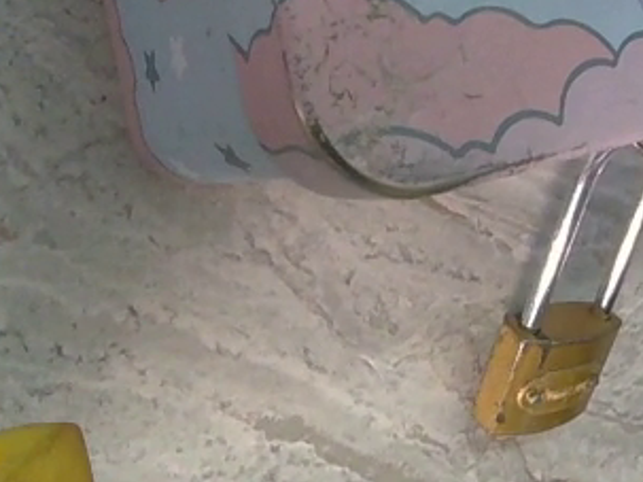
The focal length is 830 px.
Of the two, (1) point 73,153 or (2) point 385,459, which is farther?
(2) point 385,459

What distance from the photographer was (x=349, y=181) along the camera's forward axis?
90mm

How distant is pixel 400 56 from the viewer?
91 millimetres

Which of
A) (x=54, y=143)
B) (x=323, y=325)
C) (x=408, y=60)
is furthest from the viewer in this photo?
(x=323, y=325)

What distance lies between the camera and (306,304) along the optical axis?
0.17m

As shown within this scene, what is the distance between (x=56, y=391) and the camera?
0.15 meters

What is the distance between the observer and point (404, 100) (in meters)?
0.09

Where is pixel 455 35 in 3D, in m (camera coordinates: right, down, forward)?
(0.016, -0.024, 0.095)

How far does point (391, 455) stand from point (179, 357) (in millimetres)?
54

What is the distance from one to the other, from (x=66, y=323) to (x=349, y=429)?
0.206ft

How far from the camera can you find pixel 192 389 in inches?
6.29

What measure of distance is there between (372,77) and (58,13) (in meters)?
0.08

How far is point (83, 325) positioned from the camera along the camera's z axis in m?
0.15

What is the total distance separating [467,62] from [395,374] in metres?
0.10

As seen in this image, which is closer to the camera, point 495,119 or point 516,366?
point 495,119

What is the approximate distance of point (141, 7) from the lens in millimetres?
126

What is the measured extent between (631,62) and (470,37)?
0.091 ft

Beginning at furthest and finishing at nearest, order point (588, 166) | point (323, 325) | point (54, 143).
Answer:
point (588, 166) → point (323, 325) → point (54, 143)

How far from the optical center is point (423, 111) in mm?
93

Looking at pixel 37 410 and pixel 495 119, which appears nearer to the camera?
pixel 495 119

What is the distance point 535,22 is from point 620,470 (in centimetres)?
15.4

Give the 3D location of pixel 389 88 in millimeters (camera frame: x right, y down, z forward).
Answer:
(8, -17, 91)

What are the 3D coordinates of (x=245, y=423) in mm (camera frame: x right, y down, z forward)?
(-14, 35, 166)
